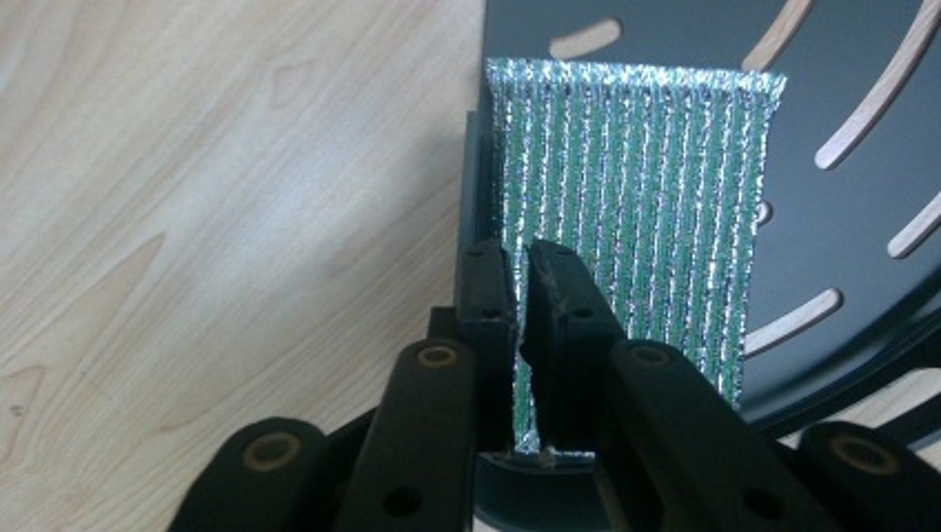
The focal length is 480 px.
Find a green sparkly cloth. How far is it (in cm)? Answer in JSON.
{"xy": [629, 142], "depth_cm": 12.8}
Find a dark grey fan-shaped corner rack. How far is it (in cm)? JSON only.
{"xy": [844, 304], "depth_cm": 16.7}
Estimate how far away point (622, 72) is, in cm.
12.6
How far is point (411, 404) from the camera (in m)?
0.062
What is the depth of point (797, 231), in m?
0.166
